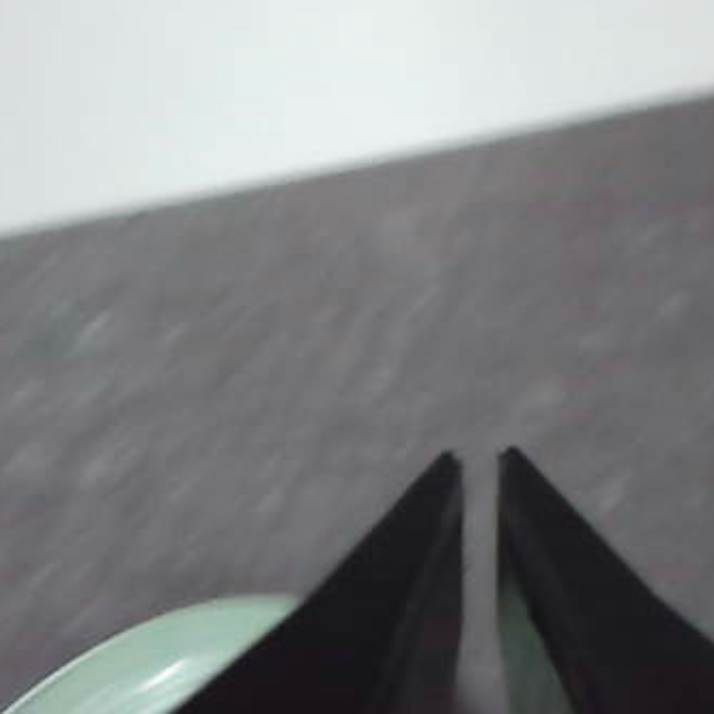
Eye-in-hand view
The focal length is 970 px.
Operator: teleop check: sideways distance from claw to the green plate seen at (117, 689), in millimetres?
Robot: Close to 137mm to the left.
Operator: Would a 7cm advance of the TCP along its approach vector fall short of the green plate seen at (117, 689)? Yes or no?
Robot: yes
